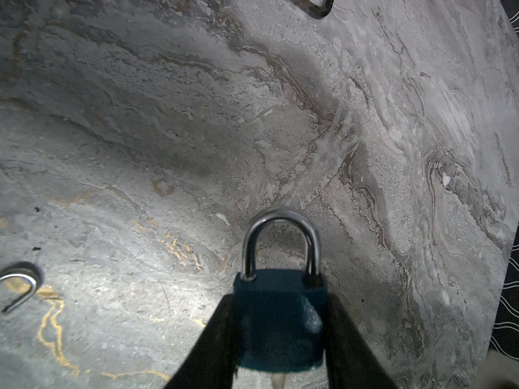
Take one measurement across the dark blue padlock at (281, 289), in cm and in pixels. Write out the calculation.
True span ≈ 3.6 cm
Opposite edges: (233, 289), (327, 289)
Span in pixels = 327 − 233 = 94 px
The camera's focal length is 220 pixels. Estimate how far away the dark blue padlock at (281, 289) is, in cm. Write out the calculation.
Distance = focal length × true span / span in pixels = 220 × 3.6 / 94 = 8.4 cm
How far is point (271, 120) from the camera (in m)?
0.196
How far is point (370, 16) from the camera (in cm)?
24.1
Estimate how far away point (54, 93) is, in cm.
13.2
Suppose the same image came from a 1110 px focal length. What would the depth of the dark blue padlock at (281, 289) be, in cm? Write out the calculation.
Distance = focal length × true span / span in pixels = 1110 × 3.6 / 94 = 42.5 cm
